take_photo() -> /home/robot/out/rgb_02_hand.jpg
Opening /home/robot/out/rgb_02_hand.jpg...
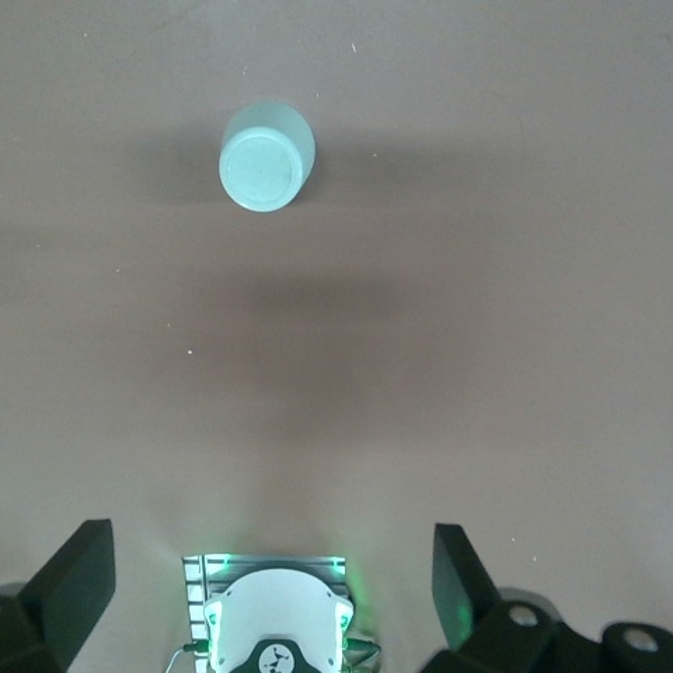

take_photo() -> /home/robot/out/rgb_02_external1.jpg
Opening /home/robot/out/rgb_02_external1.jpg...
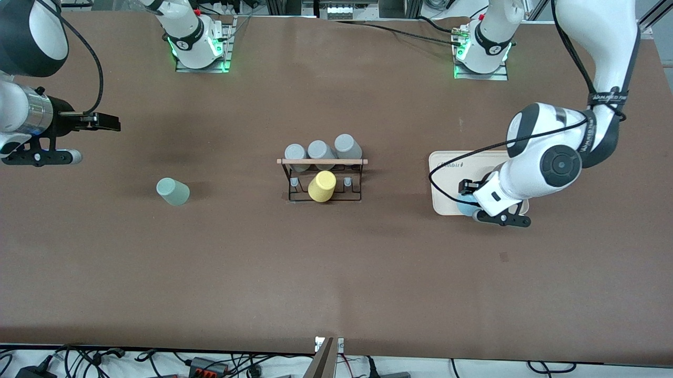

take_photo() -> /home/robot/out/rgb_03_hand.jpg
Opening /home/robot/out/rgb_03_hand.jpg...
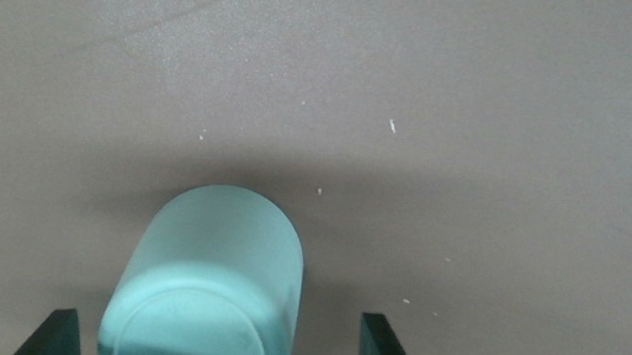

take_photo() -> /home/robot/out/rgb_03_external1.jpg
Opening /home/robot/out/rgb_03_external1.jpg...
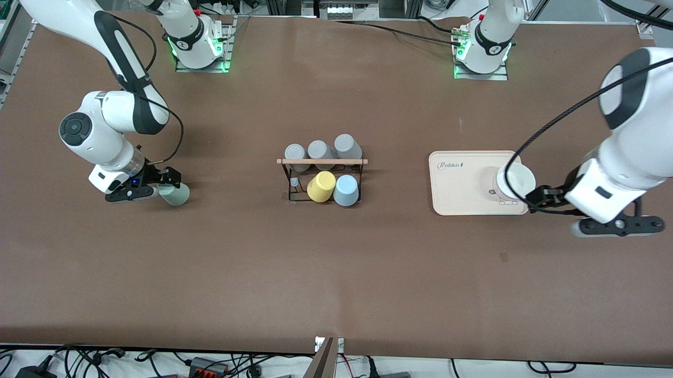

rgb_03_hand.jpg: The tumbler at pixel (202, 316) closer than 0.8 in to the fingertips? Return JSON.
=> {"result": false}
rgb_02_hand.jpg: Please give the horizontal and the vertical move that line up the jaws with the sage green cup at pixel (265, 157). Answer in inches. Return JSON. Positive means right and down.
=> {"right_in": -0.8, "down_in": -6.1}
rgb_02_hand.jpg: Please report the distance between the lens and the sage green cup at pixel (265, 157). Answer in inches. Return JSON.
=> {"result_in": 14.1}
